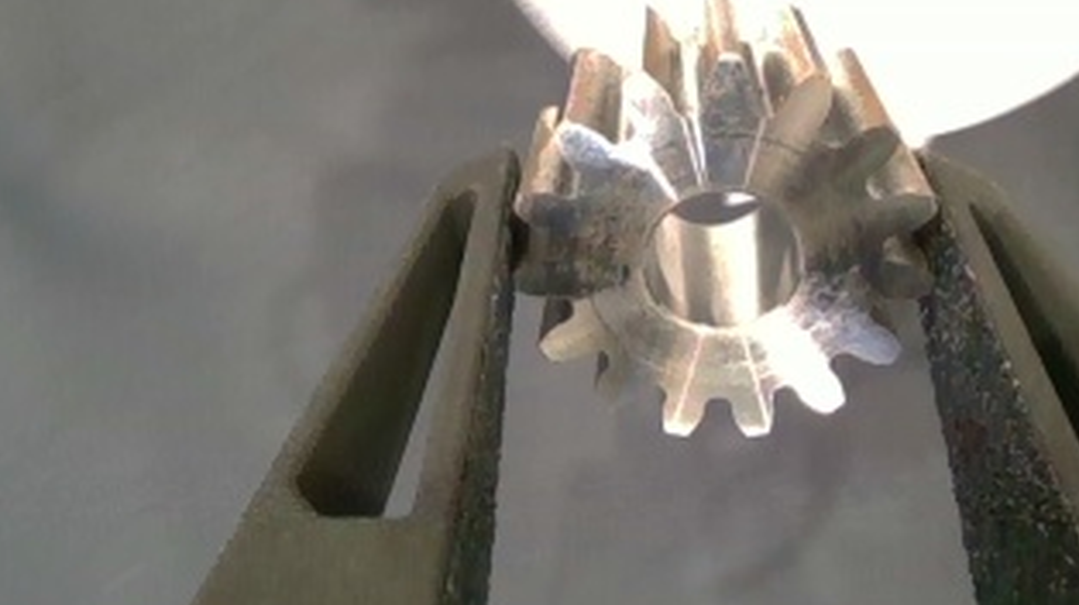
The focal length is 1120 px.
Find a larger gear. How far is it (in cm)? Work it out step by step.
Location: (750, 149)
Edges: (679, 430), (762, 33)
Size in pixels = √((762 − 679)² + (430 − 33)²) = 406 px
Physical size ≈ 4.2 cm
Depth = focal length × physical size / size in pixels = 1120 × 4.2 / 406 = 11.6 cm
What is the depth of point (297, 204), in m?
0.21
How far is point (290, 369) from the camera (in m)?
0.23
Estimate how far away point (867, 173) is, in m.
0.11
